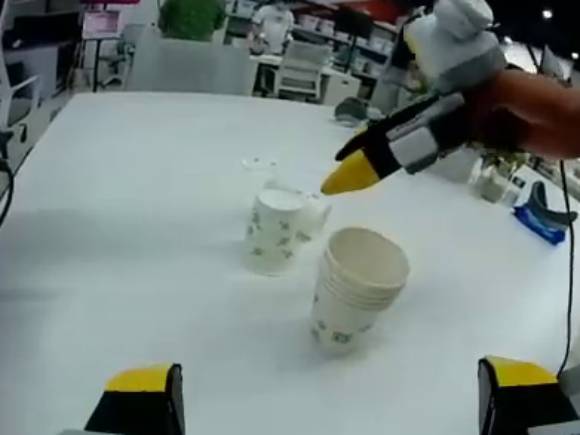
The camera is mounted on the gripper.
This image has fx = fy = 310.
> What's the actual width across the cup @ (276, 213) (cm)?
5.4
> If you measured the cup @ (276, 213) with a tape, what would you get along its longest side (cm)?
10.0
> Range to the cup @ (276, 213) (cm)?
32.6
